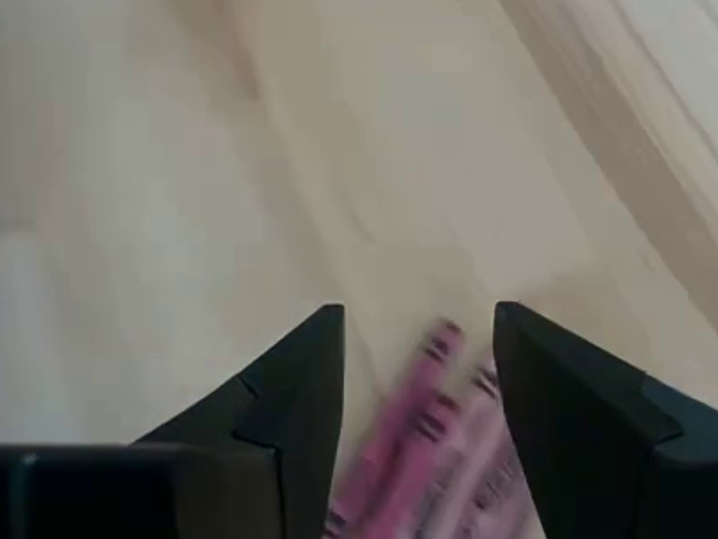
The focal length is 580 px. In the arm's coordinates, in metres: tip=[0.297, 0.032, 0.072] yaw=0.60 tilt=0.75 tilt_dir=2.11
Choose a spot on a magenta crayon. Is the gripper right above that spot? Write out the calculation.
Magenta crayon: pixel (369, 470)
Where the gripper would land: (390, 380)
Error right in the image ≈ -0.006 m
Error up in the image ≈ -0.027 m
Image right, in the arm's axes = (cos(yaw), sin(yaw)) = (cos(0.60), sin(0.60)) = (0.825, 0.565)
Image up, in the arm's axes = (-sin(yaw), cos(yaw)) = (-0.565, 0.825)
Move = error right · image right + error up · image up = -0.006 · (0.825, 0.565) + (-0.027) · (-0.565, 0.825) = (0.010, -0.026) m
New position = tip + move = (0.297, 0.032) + (0.010, -0.026) = (0.307, 0.006) m
Distance to move = √(0.010² + (-0.026)²) = 0.028 m
Lined up (within 0.02 m)? 0.028 ≥ 0.02, so no
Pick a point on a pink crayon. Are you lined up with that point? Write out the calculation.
Pink crayon: pixel (476, 435)
Where the gripper would land: (390, 380)
Error right in the image ≈ 0.028 m
Error up in the image ≈ -0.016 m
Image right, in the arm's axes = (cos(yaw), sin(yaw)) = (cos(0.60), sin(0.60)) = (0.825, 0.565)
Image up, in the arm's axes = (-sin(yaw), cos(yaw)) = (-0.565, 0.825)
Move = error right · image right + error up · image up = 0.028 · (0.825, 0.565) + (-0.016) · (-0.565, 0.825) = (0.032, 0.003) m
New position = tip + move = (0.297, 0.032) + (0.032, 0.003) = (0.329, 0.035) m
Distance to move = √(0.032² + 0.003²) = 0.032 m
Lined up (within 0.02 m)? 0.032 ≥ 0.02, so no
